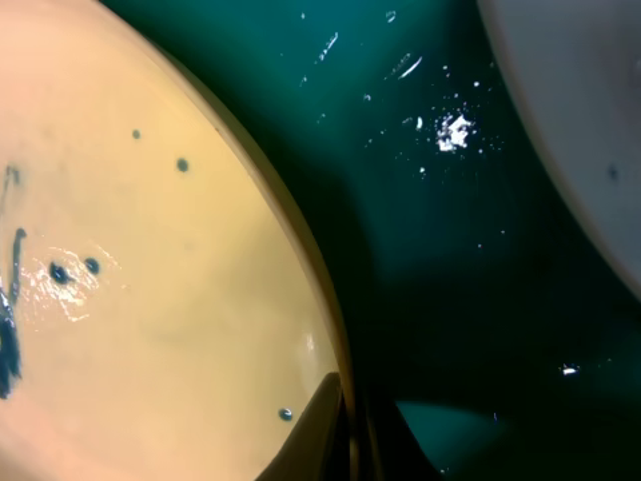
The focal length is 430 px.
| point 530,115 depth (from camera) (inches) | 3 |
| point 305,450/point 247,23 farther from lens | point 247,23 |
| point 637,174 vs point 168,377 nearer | point 637,174 |
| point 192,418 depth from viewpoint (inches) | 5 |
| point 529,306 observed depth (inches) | 3 |
